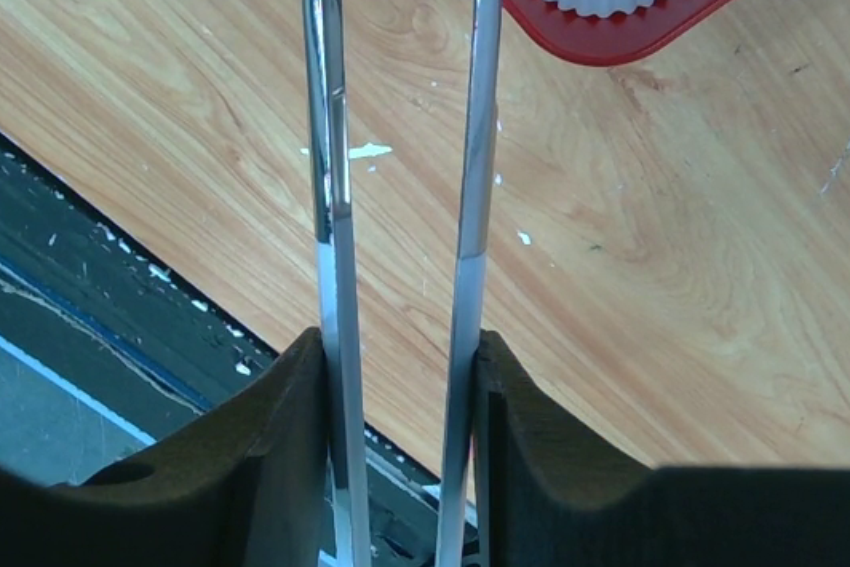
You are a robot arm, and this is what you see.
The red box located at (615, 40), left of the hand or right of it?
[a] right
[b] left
a
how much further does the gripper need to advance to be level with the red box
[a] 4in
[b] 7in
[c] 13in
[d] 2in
d
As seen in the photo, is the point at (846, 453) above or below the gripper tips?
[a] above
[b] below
b
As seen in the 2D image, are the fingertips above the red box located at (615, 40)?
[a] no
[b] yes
a
